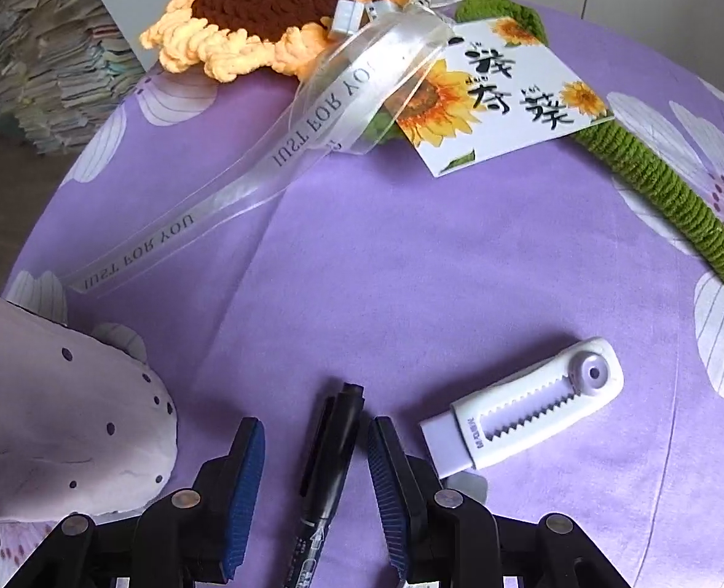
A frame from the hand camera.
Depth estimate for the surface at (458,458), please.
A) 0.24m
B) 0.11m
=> B
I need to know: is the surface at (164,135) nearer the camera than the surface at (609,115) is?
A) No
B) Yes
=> A
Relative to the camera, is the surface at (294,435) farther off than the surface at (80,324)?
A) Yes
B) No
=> B
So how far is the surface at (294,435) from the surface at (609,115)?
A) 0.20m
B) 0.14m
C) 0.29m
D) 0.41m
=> A
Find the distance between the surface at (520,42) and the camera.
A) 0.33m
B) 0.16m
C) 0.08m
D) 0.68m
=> B
